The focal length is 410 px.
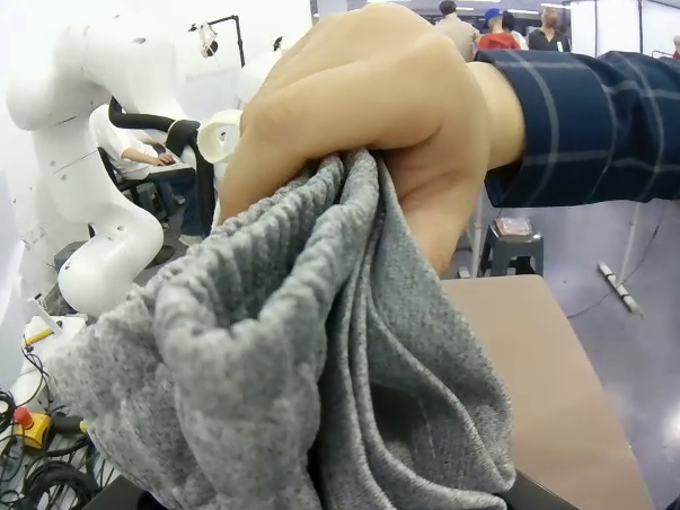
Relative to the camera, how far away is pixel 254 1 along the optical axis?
319.8 centimetres

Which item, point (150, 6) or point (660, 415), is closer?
point (660, 415)

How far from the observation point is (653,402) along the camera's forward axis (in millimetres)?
1333

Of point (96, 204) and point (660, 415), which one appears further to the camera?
point (660, 415)

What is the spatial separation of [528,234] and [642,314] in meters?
0.854

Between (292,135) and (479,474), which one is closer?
(479,474)

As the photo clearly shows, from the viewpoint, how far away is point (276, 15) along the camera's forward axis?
3.288 m

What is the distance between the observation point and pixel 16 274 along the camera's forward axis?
79.6cm

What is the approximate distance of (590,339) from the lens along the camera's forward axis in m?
1.747

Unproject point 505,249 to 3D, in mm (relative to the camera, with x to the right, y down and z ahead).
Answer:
(824, -27, 1929)

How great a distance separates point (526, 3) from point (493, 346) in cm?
579.3

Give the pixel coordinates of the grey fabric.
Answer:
(312, 363)

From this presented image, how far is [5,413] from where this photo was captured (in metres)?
0.654

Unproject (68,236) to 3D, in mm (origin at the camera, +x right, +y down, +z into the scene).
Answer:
(-2097, -152, 2686)

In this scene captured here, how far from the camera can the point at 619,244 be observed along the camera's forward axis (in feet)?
8.038

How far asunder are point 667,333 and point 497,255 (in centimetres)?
107.4

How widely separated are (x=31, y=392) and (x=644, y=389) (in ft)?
7.266

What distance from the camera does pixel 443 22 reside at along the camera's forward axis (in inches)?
135.82
